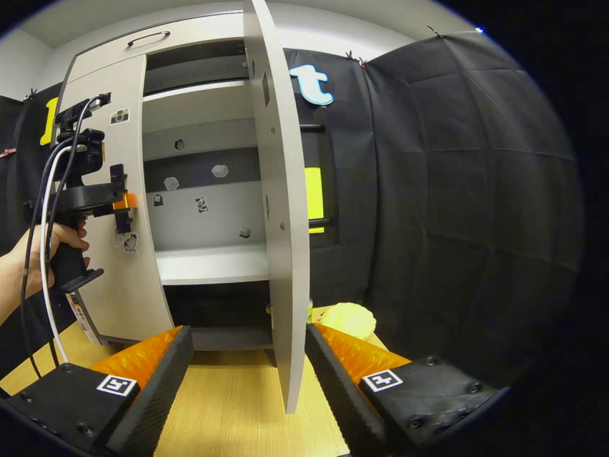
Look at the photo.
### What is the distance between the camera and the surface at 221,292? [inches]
approx. 27.4 inches

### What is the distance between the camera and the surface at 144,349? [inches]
approx. 3.5 inches

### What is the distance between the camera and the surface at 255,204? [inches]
approx. 26.8 inches

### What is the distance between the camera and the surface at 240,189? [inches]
approx. 26.0 inches

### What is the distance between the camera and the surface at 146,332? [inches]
approx. 16.4 inches

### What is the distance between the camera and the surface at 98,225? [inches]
approx. 13.1 inches

